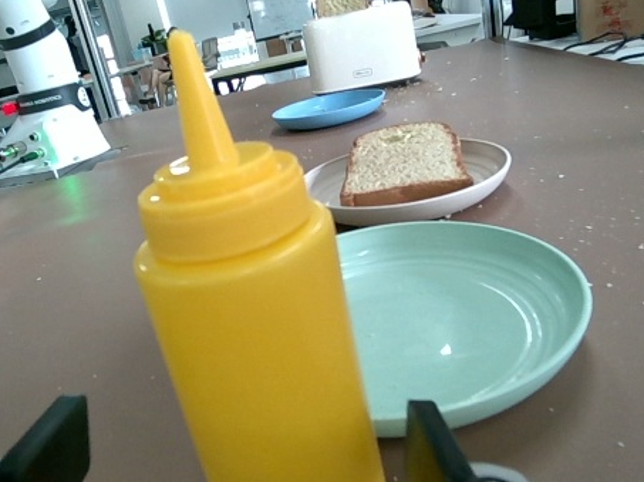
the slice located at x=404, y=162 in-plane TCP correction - 12.3 cm to the right / 6.4 cm up
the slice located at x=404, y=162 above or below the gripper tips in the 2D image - Above
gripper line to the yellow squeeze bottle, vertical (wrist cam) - 5.5 cm up
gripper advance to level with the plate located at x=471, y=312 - 14.1 cm
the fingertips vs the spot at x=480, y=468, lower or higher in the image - Higher
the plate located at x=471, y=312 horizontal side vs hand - Right
